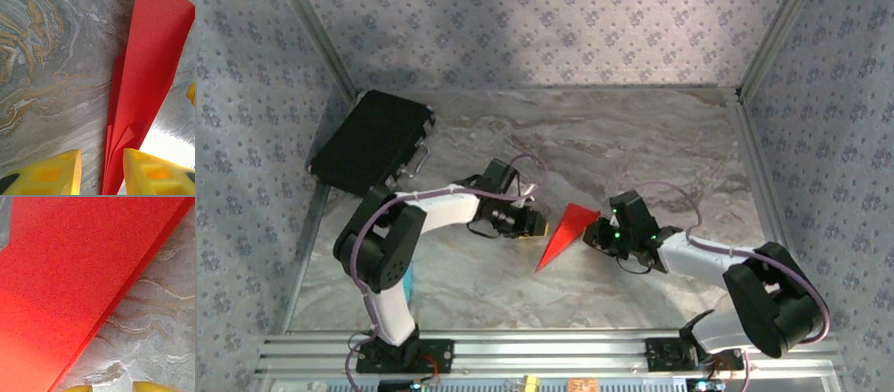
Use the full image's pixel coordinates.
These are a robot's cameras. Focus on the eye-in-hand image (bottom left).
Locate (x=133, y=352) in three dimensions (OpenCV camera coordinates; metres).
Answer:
(0.014, 0.022, 0.125)

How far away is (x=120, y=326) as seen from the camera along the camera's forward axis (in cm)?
12.7

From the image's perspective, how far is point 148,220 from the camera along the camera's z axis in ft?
0.322

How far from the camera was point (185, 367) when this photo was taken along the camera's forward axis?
11.1cm

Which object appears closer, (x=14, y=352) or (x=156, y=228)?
(x=156, y=228)

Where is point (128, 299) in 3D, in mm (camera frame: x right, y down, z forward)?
(12, 2, 123)

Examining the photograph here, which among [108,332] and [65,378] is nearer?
[108,332]

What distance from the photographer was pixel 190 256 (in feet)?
0.342

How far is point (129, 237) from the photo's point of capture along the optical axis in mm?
101

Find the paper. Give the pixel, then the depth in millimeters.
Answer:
(84, 243), 107 millimeters

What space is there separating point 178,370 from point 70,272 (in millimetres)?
51

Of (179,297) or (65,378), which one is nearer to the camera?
(179,297)

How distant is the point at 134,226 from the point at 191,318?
3.6 cm

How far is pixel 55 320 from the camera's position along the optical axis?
0.115 metres

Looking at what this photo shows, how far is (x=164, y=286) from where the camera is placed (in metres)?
0.112

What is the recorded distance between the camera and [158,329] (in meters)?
0.116

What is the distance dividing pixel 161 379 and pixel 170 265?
4.2 cm

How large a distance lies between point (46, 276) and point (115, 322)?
0.111 ft
